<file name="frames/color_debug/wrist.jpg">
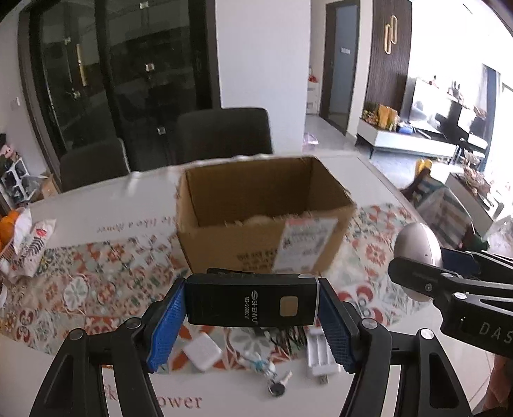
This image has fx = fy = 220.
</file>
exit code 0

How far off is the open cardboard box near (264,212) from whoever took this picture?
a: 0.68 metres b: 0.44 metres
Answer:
b
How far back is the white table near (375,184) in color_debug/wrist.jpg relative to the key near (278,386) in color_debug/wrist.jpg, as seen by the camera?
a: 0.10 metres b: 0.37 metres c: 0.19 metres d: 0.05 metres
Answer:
b
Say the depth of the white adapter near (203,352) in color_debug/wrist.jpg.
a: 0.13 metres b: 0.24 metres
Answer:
b
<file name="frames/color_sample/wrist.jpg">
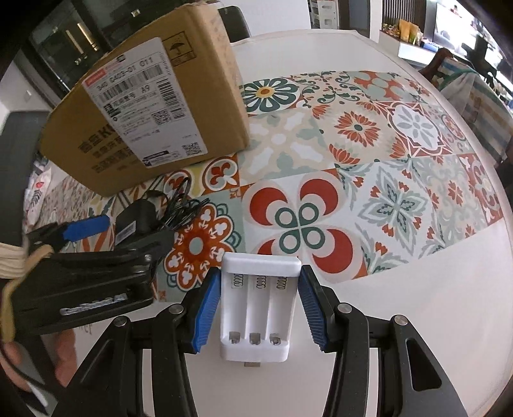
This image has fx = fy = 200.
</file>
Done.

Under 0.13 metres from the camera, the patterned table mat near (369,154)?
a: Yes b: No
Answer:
b
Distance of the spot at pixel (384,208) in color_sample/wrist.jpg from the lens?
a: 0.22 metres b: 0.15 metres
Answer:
b
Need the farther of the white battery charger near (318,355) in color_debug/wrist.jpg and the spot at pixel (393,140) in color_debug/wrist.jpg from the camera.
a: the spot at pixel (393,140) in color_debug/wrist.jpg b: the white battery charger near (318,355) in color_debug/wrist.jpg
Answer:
a
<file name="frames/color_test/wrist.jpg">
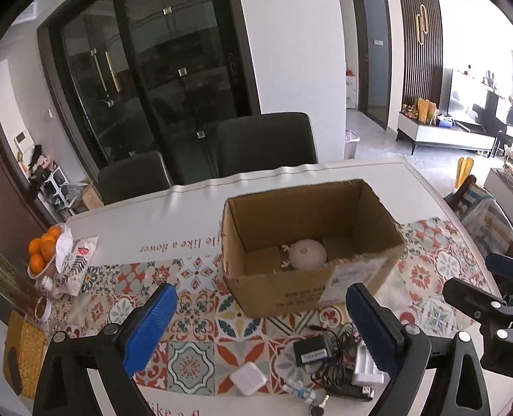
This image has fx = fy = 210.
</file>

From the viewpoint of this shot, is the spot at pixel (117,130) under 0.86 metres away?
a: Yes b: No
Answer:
b
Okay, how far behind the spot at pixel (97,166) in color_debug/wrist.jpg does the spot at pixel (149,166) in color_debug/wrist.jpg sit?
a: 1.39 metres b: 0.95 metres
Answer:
b
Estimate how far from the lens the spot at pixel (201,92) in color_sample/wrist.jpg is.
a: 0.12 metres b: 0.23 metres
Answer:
a
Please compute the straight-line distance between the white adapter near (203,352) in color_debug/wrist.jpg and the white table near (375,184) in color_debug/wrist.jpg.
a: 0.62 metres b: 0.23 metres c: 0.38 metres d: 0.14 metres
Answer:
a
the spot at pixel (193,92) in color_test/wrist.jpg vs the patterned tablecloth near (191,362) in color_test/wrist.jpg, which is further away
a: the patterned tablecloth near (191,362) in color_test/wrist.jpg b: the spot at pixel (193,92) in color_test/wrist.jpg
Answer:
b
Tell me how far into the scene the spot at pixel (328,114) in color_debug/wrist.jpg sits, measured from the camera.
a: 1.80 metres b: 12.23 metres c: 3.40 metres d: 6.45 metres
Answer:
c
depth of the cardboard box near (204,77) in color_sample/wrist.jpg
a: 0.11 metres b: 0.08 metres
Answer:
a
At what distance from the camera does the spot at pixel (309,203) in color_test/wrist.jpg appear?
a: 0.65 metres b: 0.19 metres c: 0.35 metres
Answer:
c
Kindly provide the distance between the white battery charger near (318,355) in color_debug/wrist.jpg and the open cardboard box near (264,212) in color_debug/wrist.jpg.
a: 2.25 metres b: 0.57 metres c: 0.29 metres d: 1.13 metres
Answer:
c
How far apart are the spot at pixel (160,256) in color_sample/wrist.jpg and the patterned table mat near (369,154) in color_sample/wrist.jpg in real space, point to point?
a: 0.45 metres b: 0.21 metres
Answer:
b
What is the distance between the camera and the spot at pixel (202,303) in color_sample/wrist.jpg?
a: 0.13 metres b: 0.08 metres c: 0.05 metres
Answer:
b
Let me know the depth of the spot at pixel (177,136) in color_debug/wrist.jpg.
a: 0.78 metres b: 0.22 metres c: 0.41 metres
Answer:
a
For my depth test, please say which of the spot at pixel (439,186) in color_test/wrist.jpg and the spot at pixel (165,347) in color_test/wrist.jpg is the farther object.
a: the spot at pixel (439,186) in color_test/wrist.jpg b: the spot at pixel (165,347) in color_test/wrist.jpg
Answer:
a
